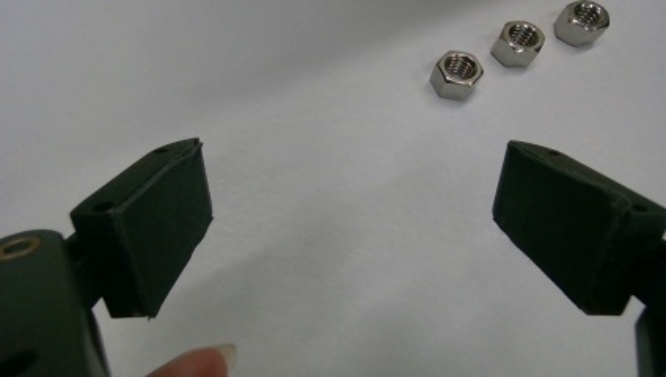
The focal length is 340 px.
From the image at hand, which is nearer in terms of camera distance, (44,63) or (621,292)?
(621,292)

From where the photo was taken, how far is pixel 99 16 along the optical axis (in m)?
0.191

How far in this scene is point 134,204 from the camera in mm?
66

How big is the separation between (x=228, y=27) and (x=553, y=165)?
0.583 feet

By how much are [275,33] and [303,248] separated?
12.2cm

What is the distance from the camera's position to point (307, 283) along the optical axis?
135 mm

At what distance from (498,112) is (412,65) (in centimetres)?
5.0

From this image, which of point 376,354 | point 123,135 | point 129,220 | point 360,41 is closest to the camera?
point 129,220

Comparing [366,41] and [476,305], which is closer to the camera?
[476,305]

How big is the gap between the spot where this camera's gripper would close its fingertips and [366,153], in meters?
0.054

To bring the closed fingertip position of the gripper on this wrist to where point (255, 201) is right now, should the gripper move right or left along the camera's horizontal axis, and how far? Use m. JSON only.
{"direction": "left", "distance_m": 0.039}

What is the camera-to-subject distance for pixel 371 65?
0.180m

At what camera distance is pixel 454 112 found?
0.169 m

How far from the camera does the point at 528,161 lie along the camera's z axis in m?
0.082

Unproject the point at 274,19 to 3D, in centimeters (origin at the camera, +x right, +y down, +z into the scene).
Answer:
(-3.3, -9.6, 19.2)

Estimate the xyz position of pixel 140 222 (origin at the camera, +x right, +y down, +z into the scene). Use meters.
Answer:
(-0.039, 0.007, 0.068)

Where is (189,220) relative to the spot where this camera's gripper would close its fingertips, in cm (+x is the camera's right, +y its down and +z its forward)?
(-4.1, 1.3, -2.2)

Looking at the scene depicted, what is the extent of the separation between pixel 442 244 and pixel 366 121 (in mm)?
67

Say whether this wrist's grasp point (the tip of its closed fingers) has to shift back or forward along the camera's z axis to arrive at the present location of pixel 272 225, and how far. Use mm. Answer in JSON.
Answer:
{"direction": "forward", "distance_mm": 37}

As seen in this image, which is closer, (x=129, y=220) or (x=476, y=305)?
(x=129, y=220)

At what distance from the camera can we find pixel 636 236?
0.062 meters

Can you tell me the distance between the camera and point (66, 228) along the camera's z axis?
0.464 ft

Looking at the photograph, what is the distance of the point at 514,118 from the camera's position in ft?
0.551

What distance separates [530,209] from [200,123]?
143mm

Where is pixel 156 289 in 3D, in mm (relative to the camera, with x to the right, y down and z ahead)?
(-38, 22, 73)

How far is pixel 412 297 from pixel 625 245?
0.081 meters

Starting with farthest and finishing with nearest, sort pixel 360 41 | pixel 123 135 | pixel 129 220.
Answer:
pixel 360 41 > pixel 123 135 > pixel 129 220
